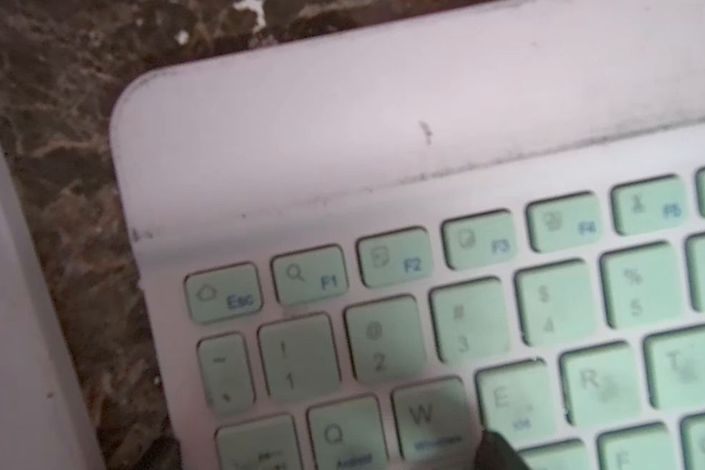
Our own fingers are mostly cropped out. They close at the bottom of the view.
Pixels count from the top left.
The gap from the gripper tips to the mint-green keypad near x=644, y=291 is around 6.7 cm.
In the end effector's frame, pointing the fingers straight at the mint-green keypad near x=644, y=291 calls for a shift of 5.8 cm to the right and 3.2 cm up.
